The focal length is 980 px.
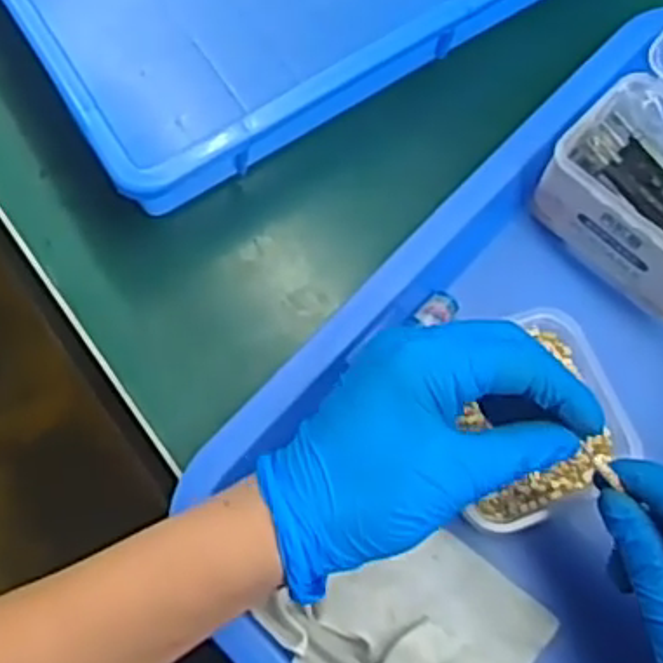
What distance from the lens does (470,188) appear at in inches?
18.21

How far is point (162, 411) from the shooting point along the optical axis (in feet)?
1.454

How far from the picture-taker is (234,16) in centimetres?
50.6

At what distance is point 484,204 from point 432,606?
175 mm

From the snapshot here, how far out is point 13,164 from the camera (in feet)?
1.543

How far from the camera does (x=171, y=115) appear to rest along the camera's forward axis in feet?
1.599

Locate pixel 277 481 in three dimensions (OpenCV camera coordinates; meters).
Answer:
(-0.019, 0.050, 0.348)

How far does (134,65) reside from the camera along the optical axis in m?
0.496

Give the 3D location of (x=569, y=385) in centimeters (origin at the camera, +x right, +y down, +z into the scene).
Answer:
(8.4, 1.7, 36.4)

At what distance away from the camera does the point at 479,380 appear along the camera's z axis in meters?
0.349

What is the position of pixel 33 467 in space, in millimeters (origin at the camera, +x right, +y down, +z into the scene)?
(-373, 166, 1241)

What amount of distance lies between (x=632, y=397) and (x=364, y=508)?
0.199 metres

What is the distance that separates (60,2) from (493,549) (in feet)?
1.129

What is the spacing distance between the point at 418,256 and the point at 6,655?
0.766 ft

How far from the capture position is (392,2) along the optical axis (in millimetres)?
504

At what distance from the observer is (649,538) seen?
0.370 metres

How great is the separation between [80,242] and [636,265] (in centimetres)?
25.7
